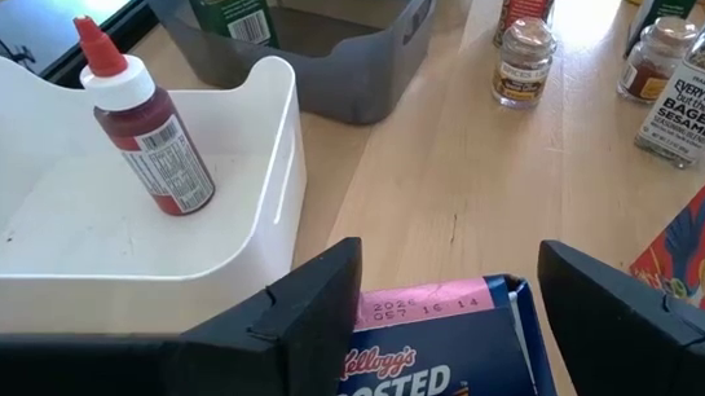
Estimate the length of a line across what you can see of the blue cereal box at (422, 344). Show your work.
Real size ~ 4.5 cm
Endpoints: (352, 344), (542, 344)
Size in the image = 542 - 352 = 190 px
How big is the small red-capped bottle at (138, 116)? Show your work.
Real size ~ 11.7 cm
Endpoints: (73, 23), (202, 206)
Size in the image = sqrt((202 - 73)**2 + (206 - 23)**2) = 224 px
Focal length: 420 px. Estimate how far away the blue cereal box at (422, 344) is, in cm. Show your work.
Distance = focal length * real size / size in the image = 420 * 4.5 / 190 = 9.9 cm
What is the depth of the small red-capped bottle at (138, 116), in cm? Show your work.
Distance = focal length * real size / size in the image = 420 * 11.7 / 224 = 21.9 cm
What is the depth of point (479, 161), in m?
0.300
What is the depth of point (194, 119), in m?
0.266
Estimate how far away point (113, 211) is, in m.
0.264
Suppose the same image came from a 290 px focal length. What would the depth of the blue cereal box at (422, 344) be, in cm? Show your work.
Distance = focal length * real size / size in the image = 290 * 4.5 / 190 = 6.9 cm
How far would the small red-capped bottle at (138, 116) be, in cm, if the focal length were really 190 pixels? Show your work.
Distance = focal length * real size / size in the image = 190 * 11.7 / 224 = 9.9 cm
